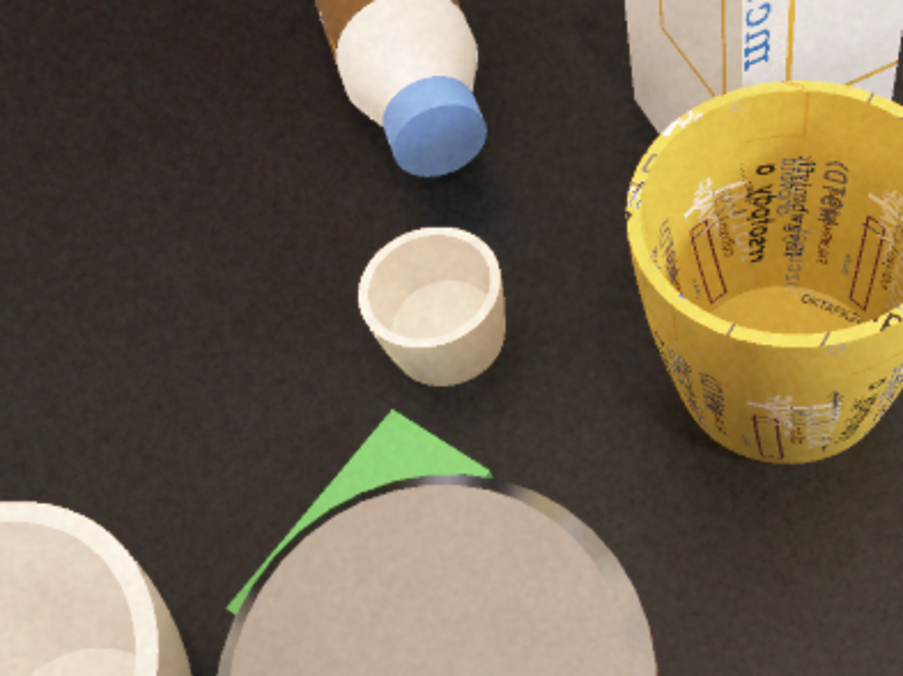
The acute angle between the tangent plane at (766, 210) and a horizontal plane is 82°.
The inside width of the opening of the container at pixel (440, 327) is 3.5 centimetres.
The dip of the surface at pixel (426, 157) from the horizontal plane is 90°.
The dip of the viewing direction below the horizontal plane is 56°.
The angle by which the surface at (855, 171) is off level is 85°.
